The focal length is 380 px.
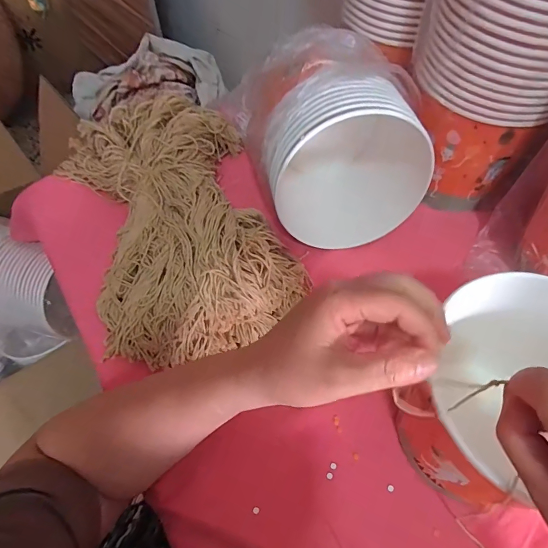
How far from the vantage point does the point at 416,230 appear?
0.49 meters

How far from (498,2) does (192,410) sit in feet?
1.31

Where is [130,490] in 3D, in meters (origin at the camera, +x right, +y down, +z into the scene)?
(-0.112, 0.169, 0.285)

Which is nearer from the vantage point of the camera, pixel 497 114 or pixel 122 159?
pixel 497 114

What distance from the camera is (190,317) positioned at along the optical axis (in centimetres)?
37.5

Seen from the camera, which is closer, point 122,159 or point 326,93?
point 326,93

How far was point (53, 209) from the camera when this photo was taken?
52.4 cm

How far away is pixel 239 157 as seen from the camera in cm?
57.1

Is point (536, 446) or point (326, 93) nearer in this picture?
point (536, 446)

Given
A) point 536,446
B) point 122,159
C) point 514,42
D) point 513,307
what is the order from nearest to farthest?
point 536,446 < point 513,307 < point 514,42 < point 122,159

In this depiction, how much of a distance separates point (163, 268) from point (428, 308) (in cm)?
26.7

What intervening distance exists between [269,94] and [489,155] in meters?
0.25

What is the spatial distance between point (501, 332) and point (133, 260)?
359 millimetres

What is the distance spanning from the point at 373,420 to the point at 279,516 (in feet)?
0.39

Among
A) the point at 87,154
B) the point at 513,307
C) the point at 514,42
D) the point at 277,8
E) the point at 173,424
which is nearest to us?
the point at 173,424

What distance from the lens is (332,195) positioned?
0.56 m

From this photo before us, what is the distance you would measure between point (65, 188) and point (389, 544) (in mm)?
551

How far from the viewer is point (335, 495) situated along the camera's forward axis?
30.7 cm

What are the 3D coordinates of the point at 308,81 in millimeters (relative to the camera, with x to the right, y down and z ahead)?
(33, -176, 374)

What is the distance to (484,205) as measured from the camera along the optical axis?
1.615 ft

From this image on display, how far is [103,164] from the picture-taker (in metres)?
0.50

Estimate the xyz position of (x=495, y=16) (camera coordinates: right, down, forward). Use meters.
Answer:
(0.186, -0.212, 0.332)

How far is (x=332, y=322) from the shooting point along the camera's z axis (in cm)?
20.6
